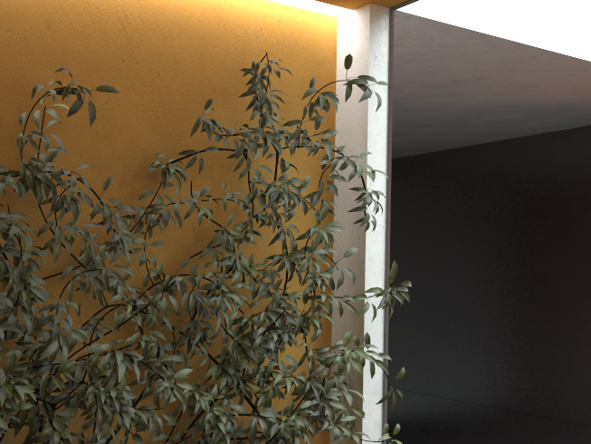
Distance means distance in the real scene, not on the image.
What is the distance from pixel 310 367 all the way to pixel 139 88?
4.48 feet

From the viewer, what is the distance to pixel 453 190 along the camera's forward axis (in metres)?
7.68

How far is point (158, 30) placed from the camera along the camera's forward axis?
340cm

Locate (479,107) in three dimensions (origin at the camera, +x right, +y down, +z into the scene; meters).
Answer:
(1.33, -0.83, 5.87)

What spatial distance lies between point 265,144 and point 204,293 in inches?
25.4

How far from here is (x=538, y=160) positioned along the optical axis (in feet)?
22.5

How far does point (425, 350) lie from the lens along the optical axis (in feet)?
25.8

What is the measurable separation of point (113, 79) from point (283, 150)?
0.84 metres

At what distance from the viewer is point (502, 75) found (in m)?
4.95

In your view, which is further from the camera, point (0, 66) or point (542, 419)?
point (542, 419)

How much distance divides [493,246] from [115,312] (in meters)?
4.85

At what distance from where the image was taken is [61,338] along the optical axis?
2695mm

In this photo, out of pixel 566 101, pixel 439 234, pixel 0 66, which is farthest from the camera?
pixel 439 234

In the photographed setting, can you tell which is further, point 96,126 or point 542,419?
point 542,419

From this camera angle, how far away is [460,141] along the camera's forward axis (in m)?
7.34

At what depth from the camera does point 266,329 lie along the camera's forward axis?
10.7 feet

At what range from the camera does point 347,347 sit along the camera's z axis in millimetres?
3715

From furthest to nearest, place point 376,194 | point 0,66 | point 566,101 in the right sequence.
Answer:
1. point 566,101
2. point 376,194
3. point 0,66

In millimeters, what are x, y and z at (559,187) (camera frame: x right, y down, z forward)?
(2189, -287, 6647)

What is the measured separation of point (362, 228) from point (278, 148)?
0.64 m

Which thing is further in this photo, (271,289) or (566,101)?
(566,101)

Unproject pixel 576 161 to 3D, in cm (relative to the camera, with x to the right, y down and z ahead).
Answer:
(228, -49, 653)

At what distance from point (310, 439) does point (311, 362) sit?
1.71 ft
